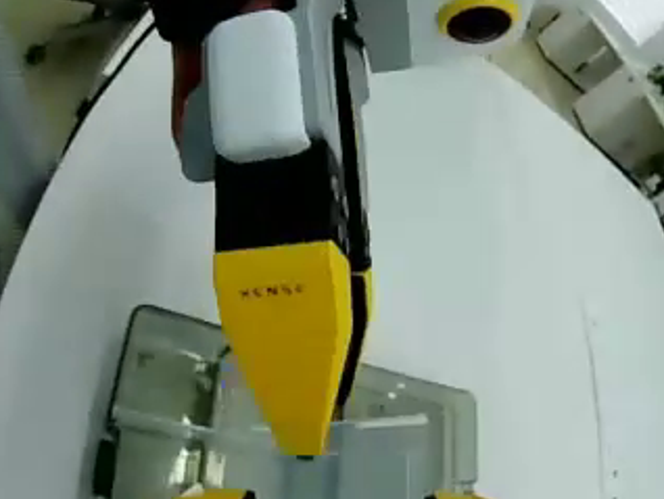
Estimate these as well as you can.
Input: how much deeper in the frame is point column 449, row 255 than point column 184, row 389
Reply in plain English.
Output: Estimated 175 mm.
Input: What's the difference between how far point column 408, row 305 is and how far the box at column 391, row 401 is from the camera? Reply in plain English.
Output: Point column 408, row 305 sits 84 mm further back.
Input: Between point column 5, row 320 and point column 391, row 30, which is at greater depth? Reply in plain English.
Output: My answer is point column 5, row 320.
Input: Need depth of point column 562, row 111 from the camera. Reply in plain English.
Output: It's about 3325 mm away.
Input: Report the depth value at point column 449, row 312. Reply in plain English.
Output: It's roughly 379 mm from the lens.
